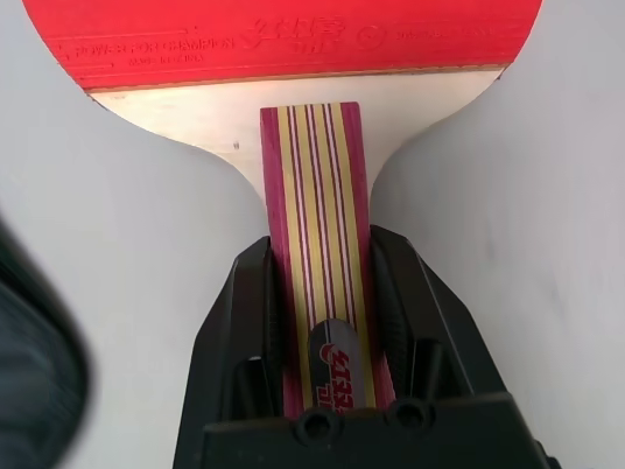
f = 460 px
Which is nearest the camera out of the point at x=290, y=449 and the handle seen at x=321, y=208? the point at x=290, y=449
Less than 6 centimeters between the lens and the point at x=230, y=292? no
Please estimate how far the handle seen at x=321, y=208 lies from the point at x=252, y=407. ~5.1 centimeters
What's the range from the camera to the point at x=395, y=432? ~6.2 centimeters
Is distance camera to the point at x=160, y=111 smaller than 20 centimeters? yes
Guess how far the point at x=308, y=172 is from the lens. ~11.5 centimeters
